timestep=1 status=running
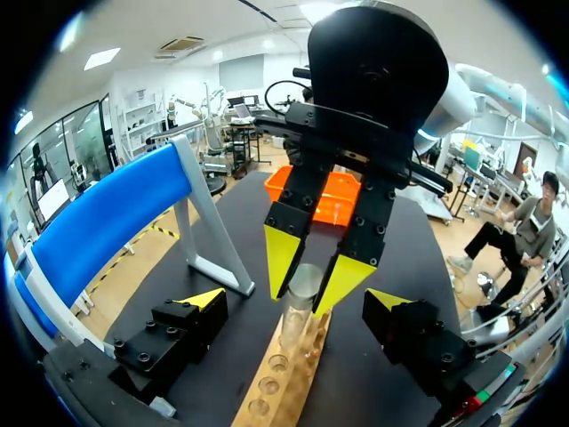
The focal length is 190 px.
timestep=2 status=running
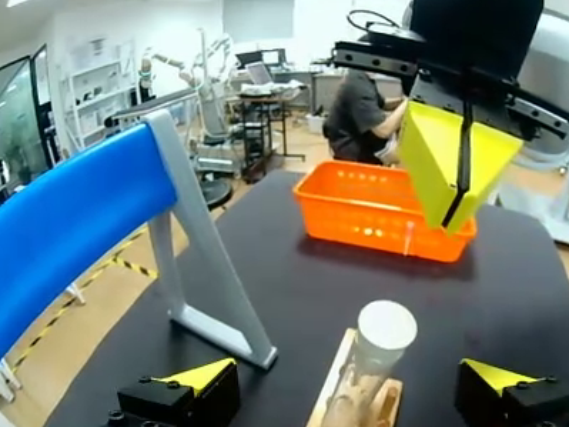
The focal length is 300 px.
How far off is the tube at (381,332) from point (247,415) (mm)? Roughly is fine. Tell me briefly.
Somewhere around 250mm.

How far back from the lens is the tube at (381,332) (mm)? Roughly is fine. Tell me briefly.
Roughly 93mm.

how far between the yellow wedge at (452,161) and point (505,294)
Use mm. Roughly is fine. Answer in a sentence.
My estimate is 406mm.

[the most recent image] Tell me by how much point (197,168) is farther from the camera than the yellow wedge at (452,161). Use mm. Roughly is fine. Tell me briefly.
Just about 2704mm.

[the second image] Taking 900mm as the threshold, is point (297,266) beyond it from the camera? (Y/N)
N

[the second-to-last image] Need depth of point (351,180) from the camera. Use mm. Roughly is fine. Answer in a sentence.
The camera is 543mm from point (351,180).

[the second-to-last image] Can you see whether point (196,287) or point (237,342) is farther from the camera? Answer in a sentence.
Point (196,287) sits farther back.

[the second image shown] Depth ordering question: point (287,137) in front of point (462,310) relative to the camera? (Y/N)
N

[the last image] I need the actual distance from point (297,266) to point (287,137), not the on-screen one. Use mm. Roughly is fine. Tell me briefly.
Somewhere around 3361mm.

